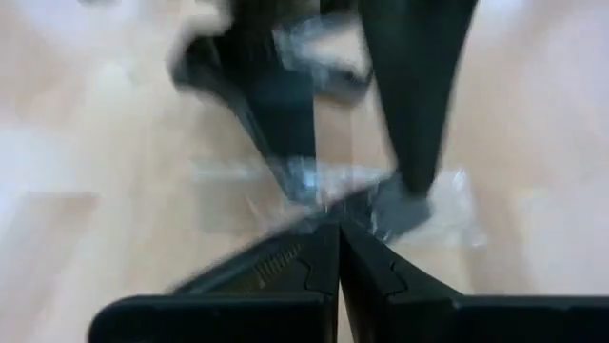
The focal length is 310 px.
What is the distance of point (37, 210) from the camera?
0.534ft

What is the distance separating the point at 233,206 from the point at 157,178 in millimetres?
48

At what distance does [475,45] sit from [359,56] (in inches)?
2.95

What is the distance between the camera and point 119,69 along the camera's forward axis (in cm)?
22.0

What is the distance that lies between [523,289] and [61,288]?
0.651ft

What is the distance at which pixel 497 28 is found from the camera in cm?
20.5

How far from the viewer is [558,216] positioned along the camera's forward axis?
0.441 feet

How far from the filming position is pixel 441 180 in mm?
149

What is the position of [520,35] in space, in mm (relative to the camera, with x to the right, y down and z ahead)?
(139, -91, 199)

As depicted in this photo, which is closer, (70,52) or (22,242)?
(22,242)

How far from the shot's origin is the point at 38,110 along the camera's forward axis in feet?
0.671

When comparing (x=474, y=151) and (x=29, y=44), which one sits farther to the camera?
(x=29, y=44)

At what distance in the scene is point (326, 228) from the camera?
0.097 m

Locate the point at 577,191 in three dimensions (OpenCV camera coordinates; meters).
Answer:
(0.124, 0.008, 0.139)

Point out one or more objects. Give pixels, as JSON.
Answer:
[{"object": "clear bag", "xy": [314, 206]}]

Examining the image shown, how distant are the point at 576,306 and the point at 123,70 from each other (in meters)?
0.261

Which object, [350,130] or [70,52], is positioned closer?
[350,130]

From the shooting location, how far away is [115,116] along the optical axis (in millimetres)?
195
